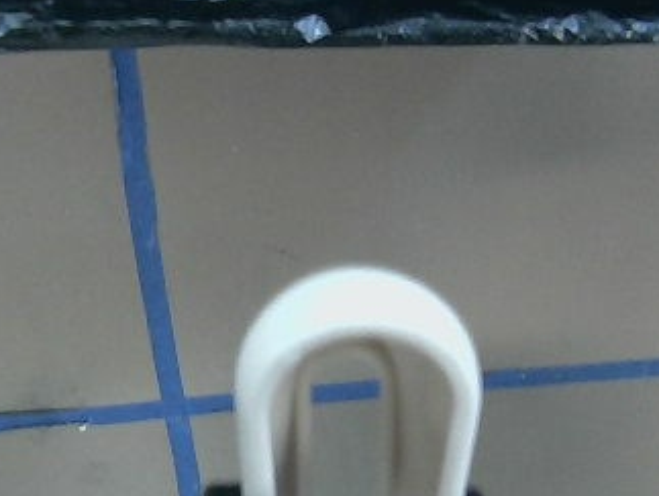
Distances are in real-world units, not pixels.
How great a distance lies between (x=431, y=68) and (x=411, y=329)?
0.234 metres

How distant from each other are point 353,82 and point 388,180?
3.9cm

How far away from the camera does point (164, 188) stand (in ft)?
1.146

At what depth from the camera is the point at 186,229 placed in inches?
14.01

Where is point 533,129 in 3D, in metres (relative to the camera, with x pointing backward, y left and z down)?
(-0.356, -0.074, -0.043)

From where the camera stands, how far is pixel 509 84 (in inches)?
13.69

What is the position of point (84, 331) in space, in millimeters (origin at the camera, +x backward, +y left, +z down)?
(-365, 96, 33)

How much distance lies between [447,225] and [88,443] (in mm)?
175

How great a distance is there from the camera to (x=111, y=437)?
391mm

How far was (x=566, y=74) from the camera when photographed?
0.349 m

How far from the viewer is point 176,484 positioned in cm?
40.6

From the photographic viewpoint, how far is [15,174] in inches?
13.45

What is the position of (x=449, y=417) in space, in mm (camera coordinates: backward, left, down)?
(-128, -16, 23)

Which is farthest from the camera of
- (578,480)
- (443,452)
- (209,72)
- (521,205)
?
(578,480)

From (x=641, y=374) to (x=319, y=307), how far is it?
12.55 inches

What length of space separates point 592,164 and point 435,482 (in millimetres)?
252

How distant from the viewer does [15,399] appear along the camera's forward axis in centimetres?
37.9

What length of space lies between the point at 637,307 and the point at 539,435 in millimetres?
71

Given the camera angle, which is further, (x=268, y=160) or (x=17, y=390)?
(x=17, y=390)

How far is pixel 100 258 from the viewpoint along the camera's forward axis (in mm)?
356

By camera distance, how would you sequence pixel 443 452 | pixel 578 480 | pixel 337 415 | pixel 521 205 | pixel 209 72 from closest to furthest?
pixel 443 452
pixel 209 72
pixel 521 205
pixel 337 415
pixel 578 480

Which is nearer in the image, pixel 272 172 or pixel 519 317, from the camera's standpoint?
pixel 272 172
